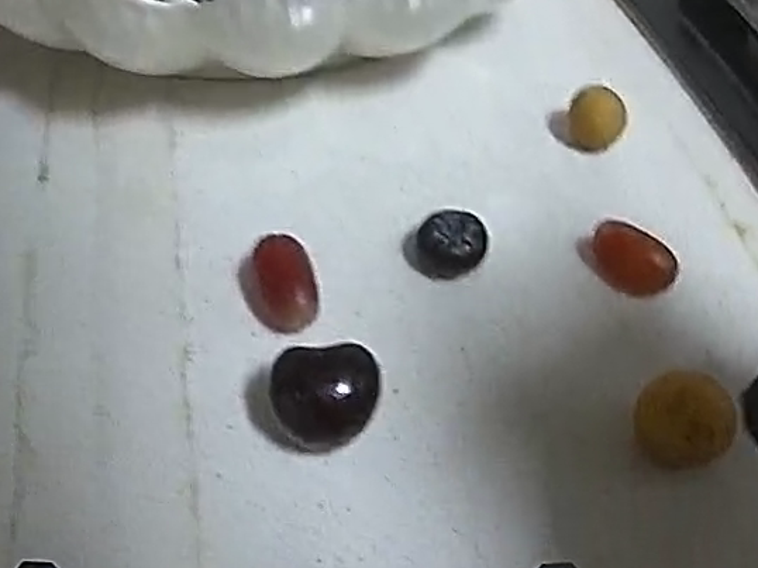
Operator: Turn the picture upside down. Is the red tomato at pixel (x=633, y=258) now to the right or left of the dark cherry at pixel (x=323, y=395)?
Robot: Left
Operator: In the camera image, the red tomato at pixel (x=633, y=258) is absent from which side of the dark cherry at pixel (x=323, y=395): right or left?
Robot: Left
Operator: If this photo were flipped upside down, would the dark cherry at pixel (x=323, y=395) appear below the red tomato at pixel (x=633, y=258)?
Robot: No
